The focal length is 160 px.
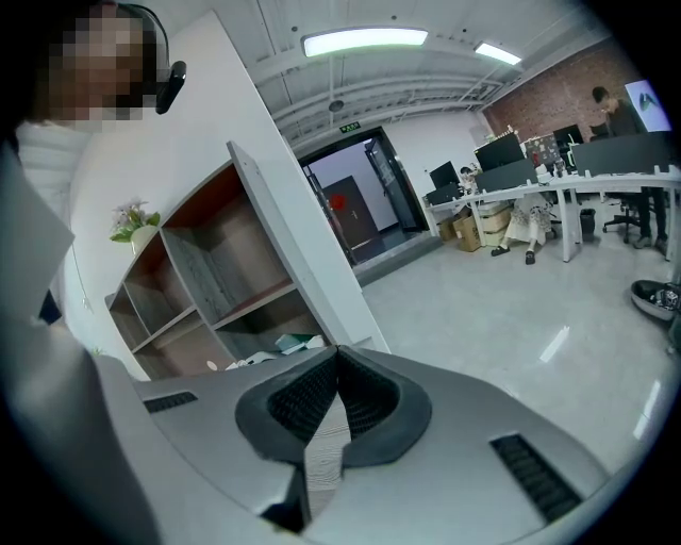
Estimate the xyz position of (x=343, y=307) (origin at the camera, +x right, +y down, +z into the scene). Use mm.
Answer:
(8, 101, 440)

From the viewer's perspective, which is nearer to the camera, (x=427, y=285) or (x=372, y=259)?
(x=427, y=285)

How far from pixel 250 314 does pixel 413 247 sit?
9.700 ft

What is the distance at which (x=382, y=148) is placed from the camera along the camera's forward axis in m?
2.723

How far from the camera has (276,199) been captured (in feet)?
1.227

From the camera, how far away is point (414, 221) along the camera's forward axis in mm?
3036

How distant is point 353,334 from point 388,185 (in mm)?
3561

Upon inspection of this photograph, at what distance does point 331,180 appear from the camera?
3223 mm

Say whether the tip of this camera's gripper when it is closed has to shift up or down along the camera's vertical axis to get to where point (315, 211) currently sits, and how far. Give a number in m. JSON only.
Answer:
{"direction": "up", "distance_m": 0.203}

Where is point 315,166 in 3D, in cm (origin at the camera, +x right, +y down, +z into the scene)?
(-54.7, -230.3, 314.9)

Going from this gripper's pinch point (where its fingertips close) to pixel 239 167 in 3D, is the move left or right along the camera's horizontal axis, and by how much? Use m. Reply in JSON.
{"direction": "left", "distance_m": 0.180}

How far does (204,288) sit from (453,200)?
288.3 cm

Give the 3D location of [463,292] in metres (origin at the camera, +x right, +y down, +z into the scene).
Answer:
(1.258, 0.217, 1.398)

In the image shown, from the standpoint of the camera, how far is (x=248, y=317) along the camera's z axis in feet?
1.452

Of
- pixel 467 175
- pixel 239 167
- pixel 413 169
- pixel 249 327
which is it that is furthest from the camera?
pixel 413 169

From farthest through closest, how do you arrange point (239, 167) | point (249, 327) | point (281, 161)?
point (249, 327) → point (281, 161) → point (239, 167)

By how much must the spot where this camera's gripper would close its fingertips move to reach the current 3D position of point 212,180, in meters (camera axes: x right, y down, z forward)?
(-0.253, -0.237, 0.142)

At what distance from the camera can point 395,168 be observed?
2750 mm

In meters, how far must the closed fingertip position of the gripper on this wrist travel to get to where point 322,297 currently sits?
0.300

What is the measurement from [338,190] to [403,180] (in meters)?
1.373

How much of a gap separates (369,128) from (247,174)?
3.484 metres

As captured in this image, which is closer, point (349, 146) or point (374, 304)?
point (374, 304)

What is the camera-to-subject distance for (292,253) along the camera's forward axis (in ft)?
1.060

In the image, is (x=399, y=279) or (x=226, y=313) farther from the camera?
(x=399, y=279)

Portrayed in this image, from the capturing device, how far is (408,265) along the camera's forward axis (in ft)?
8.706

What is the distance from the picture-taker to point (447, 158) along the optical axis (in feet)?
8.081

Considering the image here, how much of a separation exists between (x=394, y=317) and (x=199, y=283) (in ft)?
5.451
